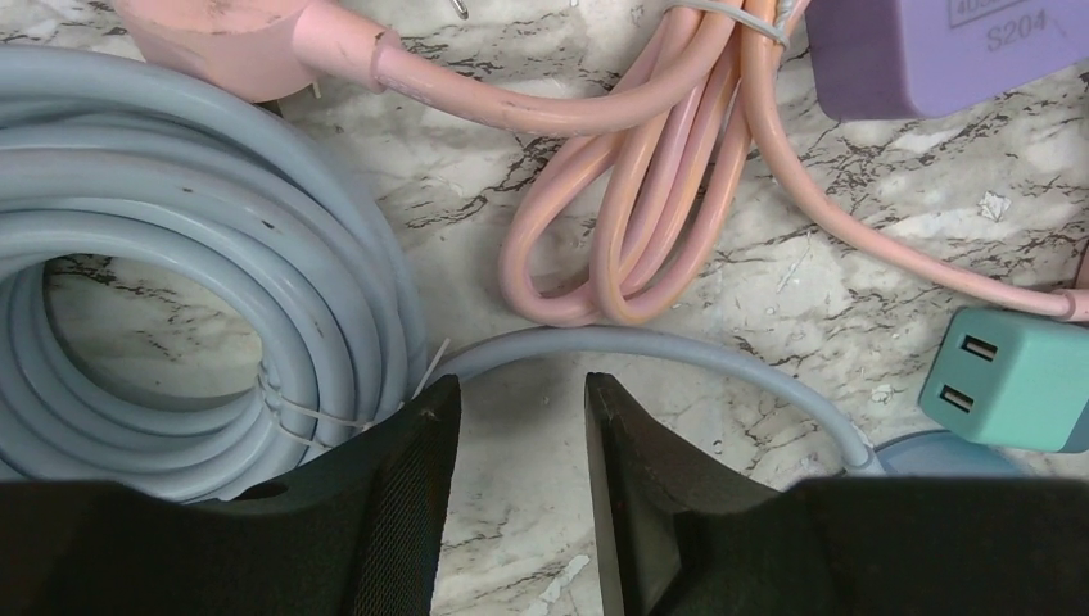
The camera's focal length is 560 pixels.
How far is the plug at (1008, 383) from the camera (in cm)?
17.6
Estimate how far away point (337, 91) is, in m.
0.129
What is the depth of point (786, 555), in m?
0.038
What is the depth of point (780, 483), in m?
0.195
